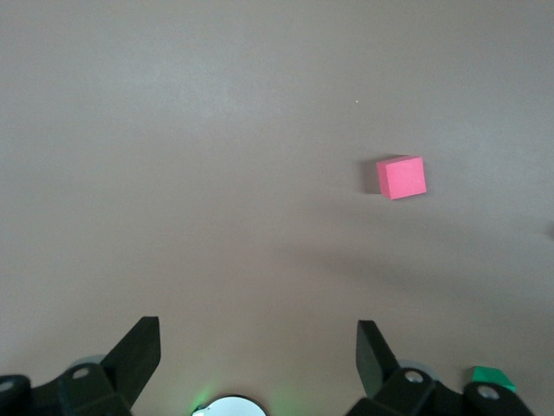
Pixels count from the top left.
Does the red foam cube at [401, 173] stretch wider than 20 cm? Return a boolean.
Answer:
false
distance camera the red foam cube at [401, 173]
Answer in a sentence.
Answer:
Along the camera's viewing axis, the red foam cube at [401, 173] is 54.6 cm out.
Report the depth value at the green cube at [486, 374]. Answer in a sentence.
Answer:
In camera coordinates, the green cube at [486, 374] has a depth of 65.5 cm.
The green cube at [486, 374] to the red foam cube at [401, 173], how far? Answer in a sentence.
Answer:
The green cube at [486, 374] and the red foam cube at [401, 173] sit about 45.0 cm from each other.
